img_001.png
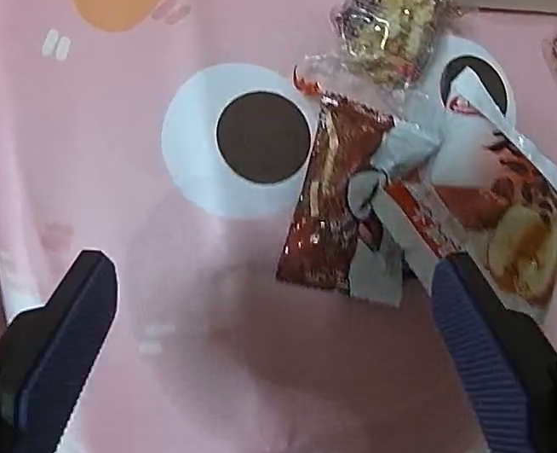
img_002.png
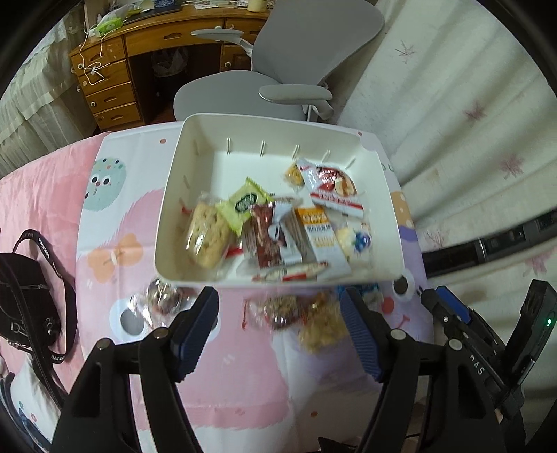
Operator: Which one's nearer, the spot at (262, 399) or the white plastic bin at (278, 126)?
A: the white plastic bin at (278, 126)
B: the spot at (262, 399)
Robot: B
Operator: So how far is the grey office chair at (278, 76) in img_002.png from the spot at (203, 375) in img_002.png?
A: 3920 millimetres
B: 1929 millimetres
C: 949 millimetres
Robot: C
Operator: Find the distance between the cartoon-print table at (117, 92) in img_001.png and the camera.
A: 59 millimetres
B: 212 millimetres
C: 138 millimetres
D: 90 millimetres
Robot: B
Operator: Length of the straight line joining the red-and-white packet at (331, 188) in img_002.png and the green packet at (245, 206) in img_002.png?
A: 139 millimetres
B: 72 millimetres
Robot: A
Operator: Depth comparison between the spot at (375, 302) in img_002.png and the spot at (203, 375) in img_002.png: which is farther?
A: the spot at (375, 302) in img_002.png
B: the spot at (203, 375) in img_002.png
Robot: A
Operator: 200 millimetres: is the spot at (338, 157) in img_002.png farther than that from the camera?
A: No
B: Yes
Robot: B
